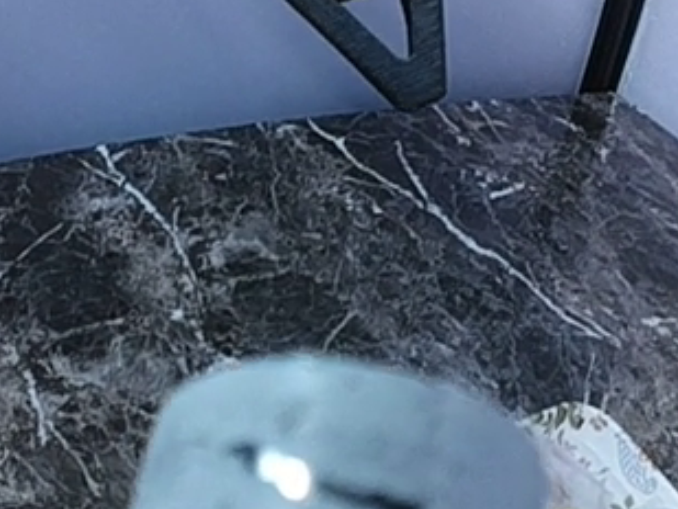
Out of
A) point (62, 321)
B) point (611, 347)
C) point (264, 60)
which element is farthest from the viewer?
point (264, 60)

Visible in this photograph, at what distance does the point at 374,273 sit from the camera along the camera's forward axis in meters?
0.439

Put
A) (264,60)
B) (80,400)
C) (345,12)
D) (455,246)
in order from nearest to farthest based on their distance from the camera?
(345,12), (80,400), (455,246), (264,60)

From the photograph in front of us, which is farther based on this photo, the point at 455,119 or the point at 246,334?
the point at 455,119

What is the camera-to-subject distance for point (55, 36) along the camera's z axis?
496 millimetres

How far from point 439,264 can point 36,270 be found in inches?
9.38

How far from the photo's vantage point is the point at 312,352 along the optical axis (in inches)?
14.97

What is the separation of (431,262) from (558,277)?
0.084 m

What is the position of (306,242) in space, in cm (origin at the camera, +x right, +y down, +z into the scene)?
(-2.0, -0.7, 45.3)

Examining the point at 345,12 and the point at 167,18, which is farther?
the point at 167,18

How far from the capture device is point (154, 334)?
1.229 feet

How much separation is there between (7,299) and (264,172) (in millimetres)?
201

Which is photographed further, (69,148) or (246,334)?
(69,148)

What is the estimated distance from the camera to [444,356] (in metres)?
0.393

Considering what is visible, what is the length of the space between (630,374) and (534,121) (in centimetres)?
29.9

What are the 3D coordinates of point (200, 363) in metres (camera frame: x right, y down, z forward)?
(-0.068, 0.053, 0.364)

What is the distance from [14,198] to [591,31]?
58.7 cm

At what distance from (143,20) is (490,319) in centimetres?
32.5

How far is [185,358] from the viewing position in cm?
36.4

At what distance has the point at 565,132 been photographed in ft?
2.076

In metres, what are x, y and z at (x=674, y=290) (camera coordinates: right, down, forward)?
(0.226, 0.022, 0.472)

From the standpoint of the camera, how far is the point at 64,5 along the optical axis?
48.6 centimetres

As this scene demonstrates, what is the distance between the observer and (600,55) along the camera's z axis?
75.0cm
